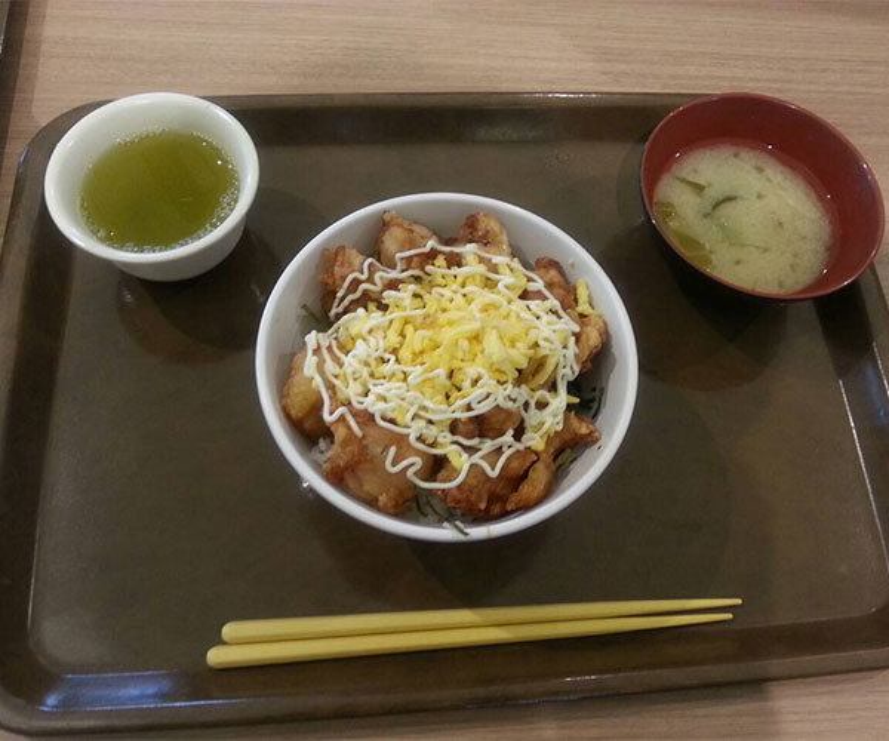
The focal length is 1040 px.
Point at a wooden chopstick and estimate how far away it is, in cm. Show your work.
Position in the image: (434, 639)
Edges: (208, 657), (728, 617)
Size in the image = sqrt((728 - 208)^2 + (657 - 617)^2) = 522 px
Physical size ≈ 21.5 cm
Distance = focal length * physical size / size in the image = 1040 * 21.5 / 522 = 42.8 cm
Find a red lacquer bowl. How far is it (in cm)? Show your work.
Position in the image: (793, 150)
Edges: (674, 111), (882, 233)
Size in the image = sqrt((882 - 674)^2 + (233 - 111)^2) = 241 px
Physical size ≈ 12.1 cm
Distance = focal length * physical size / size in the image = 1040 * 12.1 / 241 = 52.2 cm
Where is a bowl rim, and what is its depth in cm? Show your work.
Position in the image: (391, 520)
Edges: (255, 375), (634, 396)
Size in the image = sqrt((634 - 255)^2 + (396 - 375)^2) = 380 px
Physical size ≈ 14.9 cm
Distance = focal length * physical size / size in the image = 1040 * 14.9 / 380 = 40.8 cm
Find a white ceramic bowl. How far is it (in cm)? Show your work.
Position in the image: (443, 223)
Edges: (262, 323), (636, 383)
Size in the image = sqrt((636 - 262)^2 + (383 - 323)^2) = 379 px
Physical size ≈ 16.1 cm
Distance = focal length * physical size / size in the image = 1040 * 16.1 / 379 = 44.2 cm
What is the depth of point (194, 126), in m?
0.506
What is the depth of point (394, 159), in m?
0.542
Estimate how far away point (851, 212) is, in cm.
51.2
